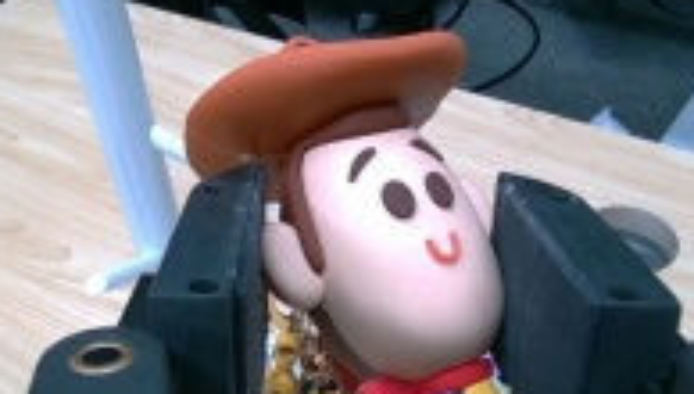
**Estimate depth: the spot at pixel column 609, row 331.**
Approximately 0.074 metres

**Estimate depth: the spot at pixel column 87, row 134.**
Approximately 0.505 metres

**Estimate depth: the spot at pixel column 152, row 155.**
Approximately 0.267 metres

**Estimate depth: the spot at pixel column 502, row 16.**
Approximately 1.781 metres

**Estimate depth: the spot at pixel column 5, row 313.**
Approximately 0.391 metres

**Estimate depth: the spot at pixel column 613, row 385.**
Approximately 0.076 metres

